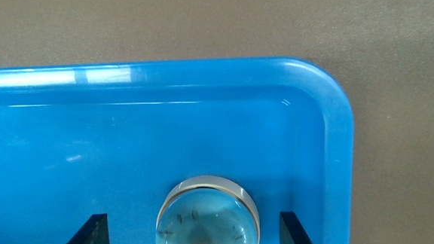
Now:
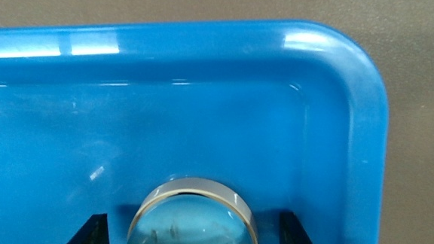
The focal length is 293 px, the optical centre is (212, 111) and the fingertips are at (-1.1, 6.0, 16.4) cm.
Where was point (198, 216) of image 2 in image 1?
[212, 204]
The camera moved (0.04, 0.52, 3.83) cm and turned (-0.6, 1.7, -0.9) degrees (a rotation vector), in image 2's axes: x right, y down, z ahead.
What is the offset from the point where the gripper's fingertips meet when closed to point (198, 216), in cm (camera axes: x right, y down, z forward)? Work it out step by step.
Same point in image 1: (212, 204)
Lens distortion: small
Corrected for the turn = (212, 204) rotated by (0.6, -1.7, 0.9) degrees = (202, 201)
Disparity in y = 201 - 216 = -15 px
Pixels from centre = 201 - 111 = 90 px
Depth = (focal length × move down - pixels from centre × move ahead) / disparity = (293 × 0.52 - 90 × 3.83) / (-15) = (152.36 - 344.7) / (-15) = -192.34 / (-15) = 12.8 cm
Right of the camera = (x - centre x) × depth / focal length = (198 - 212) × 12.8 / 293 = -0.6 cm
Down from the camera = (y - centre y) × depth / focal length = (216 - 111) × 12.8 / 293 = 4.6 cm
Offset = (right, down, depth) - fingertips = (-0.6, 4.6, 12.8) - (-1.1, 6.0, 16.4) = (0.5, -1.4, -3.6) cm
Would closing now pinch that exact spot? maybe
